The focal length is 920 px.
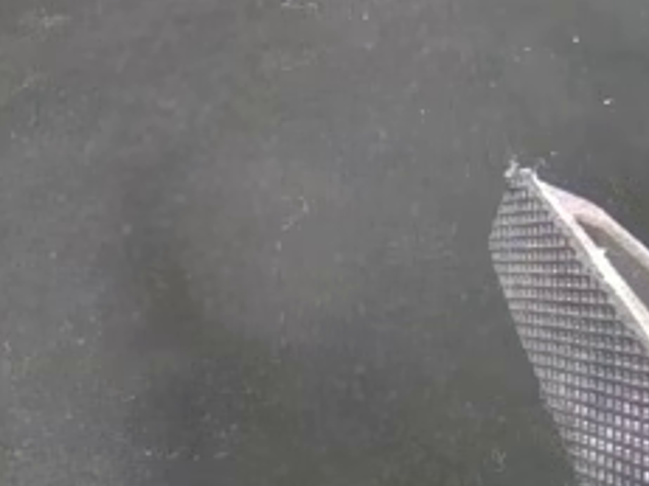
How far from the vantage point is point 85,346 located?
20.3cm

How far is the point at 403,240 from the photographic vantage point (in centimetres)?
23.2

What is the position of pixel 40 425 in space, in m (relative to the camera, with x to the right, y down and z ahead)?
(-0.062, 0.041, 0.193)

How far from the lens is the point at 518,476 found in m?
0.213

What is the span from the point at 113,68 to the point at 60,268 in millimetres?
59

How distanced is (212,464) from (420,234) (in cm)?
7.7

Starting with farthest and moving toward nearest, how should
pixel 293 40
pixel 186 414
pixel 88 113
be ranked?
pixel 293 40
pixel 88 113
pixel 186 414

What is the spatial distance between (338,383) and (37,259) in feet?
0.246

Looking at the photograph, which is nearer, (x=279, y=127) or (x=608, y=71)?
(x=279, y=127)

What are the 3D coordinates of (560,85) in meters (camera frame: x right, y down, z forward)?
(0.059, -0.041, 0.262)

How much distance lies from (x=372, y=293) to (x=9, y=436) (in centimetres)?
9.0

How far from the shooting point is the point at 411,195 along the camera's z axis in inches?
9.36

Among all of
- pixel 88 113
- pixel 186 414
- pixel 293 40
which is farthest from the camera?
pixel 293 40

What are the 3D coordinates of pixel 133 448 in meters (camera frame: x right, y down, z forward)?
(-0.041, 0.045, 0.196)

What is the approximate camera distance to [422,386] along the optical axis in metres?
0.217

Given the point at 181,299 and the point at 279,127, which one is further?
the point at 279,127

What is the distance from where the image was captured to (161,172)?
226mm

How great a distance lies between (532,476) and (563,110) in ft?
0.319

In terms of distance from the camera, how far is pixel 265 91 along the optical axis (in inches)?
9.55

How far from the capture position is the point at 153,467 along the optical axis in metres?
0.195

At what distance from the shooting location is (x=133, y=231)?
0.218 meters

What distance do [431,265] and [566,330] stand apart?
10.7 centimetres

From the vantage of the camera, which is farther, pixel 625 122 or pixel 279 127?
pixel 625 122
